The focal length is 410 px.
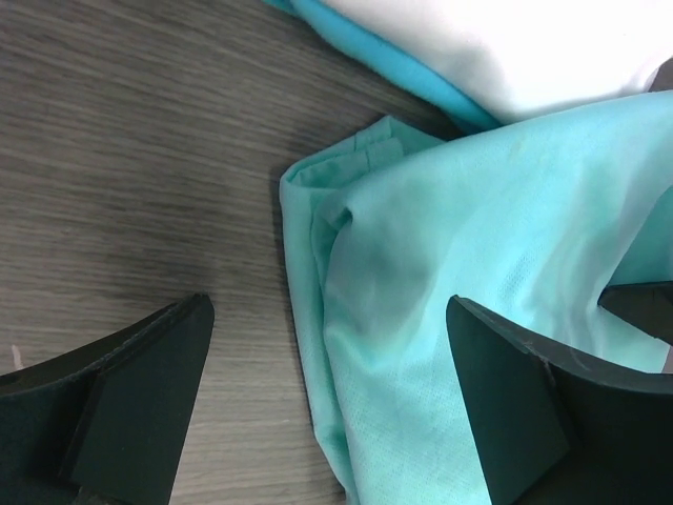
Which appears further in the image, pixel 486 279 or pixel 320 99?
pixel 486 279

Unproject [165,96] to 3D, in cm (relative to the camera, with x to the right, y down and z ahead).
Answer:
(-5.6, -5.2, 13.3)

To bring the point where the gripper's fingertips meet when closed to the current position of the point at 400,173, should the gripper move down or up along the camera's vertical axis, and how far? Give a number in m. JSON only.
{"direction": "up", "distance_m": 0.047}

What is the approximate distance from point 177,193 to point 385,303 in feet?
0.280

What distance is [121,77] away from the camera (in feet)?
0.417

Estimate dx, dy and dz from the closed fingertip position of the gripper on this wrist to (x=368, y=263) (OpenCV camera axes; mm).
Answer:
(15, -15, 4)

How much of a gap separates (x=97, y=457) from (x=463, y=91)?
15.3cm

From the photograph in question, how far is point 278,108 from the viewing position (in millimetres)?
150

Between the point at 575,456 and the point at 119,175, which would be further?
the point at 119,175

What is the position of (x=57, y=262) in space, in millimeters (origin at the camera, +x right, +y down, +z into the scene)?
(-89, 2, 130)

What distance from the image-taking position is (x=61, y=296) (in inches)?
5.22

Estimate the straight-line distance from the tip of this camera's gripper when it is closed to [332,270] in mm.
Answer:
13

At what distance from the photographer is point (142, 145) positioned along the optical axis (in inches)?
5.26

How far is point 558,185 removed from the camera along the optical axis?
0.173m

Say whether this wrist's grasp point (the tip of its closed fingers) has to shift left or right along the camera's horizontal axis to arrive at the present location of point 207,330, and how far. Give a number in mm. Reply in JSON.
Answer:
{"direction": "left", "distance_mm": 43}

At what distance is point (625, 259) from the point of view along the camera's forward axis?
23.1cm

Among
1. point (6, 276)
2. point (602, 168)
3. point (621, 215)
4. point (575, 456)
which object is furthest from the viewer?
point (621, 215)

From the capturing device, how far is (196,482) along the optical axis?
167mm

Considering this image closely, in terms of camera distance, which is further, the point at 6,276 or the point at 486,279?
the point at 486,279

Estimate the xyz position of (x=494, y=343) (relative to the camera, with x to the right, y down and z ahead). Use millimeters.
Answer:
(40, 23, 106)

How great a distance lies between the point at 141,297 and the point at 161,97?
6.8 cm

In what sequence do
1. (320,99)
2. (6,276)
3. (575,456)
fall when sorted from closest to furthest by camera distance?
(575,456) → (6,276) → (320,99)

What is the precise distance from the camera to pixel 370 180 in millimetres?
144

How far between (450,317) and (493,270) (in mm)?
48

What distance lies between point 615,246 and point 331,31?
0.186 metres

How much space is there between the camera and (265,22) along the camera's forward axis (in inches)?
5.57

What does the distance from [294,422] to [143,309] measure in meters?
0.082
